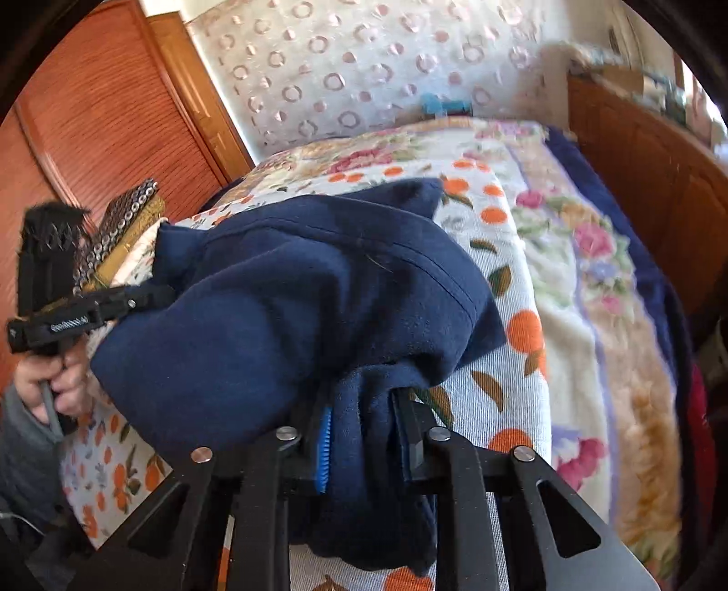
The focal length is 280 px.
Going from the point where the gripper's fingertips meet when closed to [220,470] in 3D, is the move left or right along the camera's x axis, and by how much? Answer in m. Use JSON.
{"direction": "left", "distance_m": 0.042}

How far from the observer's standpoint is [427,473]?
0.216 ft

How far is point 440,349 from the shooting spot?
4.42 inches

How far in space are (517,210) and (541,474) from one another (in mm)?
691

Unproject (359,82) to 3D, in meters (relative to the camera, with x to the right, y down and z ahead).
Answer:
(-0.035, -1.592, 1.522)

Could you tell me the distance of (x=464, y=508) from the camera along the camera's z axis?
0.049 meters

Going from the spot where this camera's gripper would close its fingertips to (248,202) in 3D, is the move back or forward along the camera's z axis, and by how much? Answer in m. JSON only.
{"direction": "forward", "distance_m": 0.315}

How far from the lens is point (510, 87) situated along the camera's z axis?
127.4cm

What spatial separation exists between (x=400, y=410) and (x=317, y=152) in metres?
1.469

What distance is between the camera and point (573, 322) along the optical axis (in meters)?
0.380

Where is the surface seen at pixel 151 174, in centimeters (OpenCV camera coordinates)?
(-88.8, -56.2, 83.6)

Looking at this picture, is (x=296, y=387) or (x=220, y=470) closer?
(x=220, y=470)

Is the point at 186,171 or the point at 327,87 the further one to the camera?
the point at 327,87

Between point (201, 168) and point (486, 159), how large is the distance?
1.262m

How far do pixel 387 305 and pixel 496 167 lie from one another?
2.981 feet

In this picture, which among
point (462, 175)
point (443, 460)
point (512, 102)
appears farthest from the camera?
point (512, 102)

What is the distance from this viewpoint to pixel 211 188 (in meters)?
1.176

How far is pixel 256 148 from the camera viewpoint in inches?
80.17

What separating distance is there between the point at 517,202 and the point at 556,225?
13.2 centimetres

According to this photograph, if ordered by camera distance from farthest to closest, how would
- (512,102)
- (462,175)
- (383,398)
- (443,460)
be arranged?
(512,102)
(462,175)
(383,398)
(443,460)

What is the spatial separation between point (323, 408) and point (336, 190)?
13.04 inches

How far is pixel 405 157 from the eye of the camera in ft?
3.212

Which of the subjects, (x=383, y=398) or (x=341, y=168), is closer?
(x=383, y=398)

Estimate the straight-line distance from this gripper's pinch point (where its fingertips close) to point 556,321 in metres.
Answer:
0.406

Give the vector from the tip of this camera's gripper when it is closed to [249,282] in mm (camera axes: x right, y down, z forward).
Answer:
(-57, -50, 1)

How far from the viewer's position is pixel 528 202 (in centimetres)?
60.6

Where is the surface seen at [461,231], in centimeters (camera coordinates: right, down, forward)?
(8.8, -7.0, 23.9)
